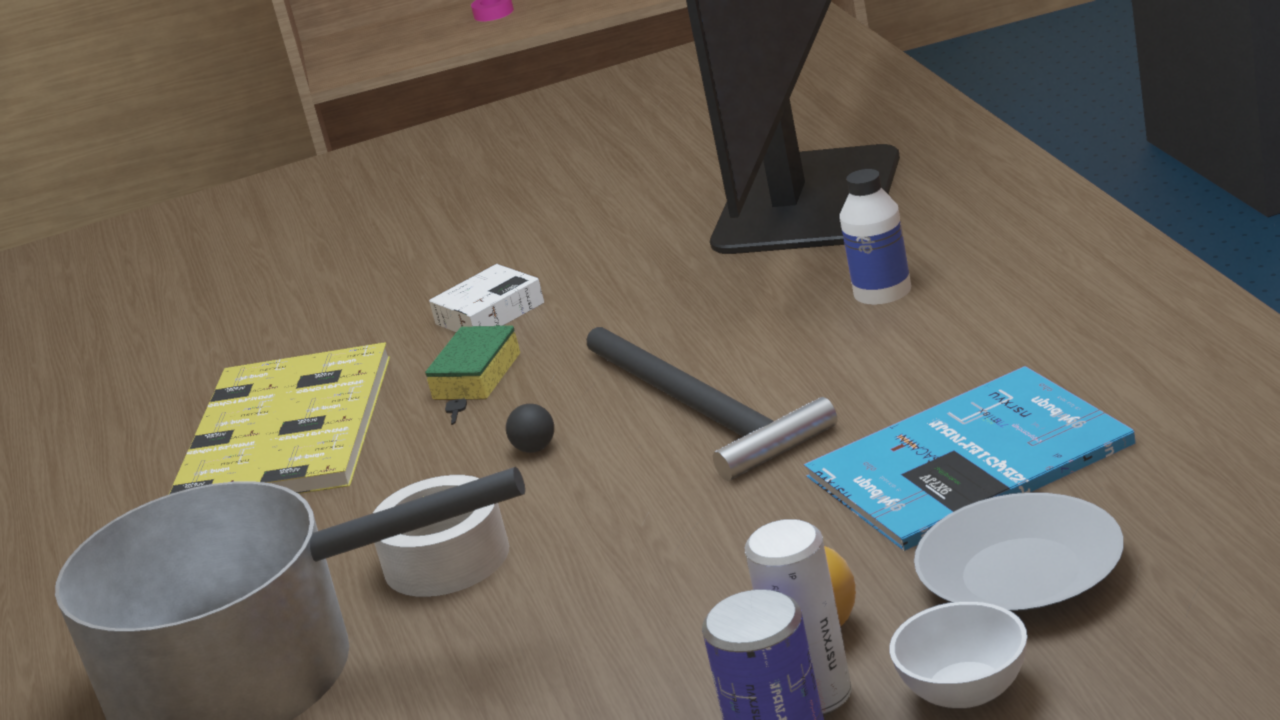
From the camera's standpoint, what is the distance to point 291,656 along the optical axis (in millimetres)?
1684

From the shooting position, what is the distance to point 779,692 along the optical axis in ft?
4.821

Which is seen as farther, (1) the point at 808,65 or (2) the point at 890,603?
(1) the point at 808,65

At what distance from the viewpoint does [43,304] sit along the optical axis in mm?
2503

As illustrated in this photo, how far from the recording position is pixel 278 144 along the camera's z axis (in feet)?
13.791

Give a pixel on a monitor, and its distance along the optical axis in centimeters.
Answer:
(758, 114), 213.4 centimeters

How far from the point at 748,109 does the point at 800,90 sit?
0.520 meters

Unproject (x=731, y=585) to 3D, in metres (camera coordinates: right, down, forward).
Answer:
(0.070, 0.172, 1.737)

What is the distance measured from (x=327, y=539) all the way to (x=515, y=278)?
1.966 ft

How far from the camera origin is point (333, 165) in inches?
106.20

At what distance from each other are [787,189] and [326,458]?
574 millimetres

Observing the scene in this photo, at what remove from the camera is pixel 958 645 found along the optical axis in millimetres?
1590

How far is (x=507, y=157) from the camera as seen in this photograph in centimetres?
260.7

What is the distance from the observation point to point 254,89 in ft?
13.618

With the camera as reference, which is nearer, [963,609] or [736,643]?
[736,643]

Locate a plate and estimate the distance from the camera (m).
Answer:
(1019,551), 1.692 m

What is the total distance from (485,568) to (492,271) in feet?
1.709

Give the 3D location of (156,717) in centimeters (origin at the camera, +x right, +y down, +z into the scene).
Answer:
(-35.6, 26.3, 167.4)

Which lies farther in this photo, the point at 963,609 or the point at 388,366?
the point at 388,366
